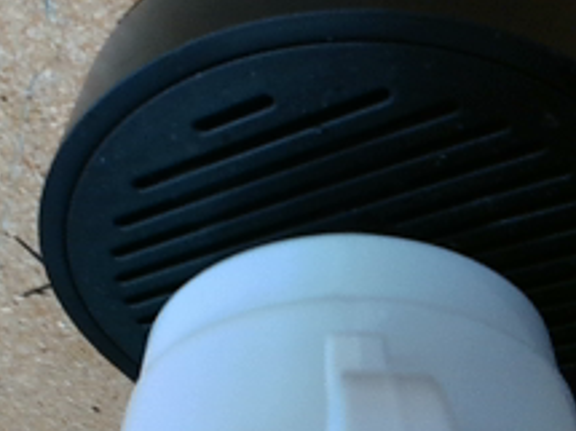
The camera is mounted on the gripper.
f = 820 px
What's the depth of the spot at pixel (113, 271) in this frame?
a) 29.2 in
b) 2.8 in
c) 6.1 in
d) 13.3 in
c) 6.1 in
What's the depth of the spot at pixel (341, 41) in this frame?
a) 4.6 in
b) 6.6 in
a) 4.6 in
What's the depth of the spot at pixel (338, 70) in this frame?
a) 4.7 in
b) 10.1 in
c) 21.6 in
a) 4.7 in
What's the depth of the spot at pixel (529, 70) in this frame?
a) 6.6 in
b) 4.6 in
b) 4.6 in
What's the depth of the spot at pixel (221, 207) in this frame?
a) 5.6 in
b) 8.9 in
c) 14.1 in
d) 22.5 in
a) 5.6 in
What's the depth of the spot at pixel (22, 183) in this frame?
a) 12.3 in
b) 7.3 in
b) 7.3 in
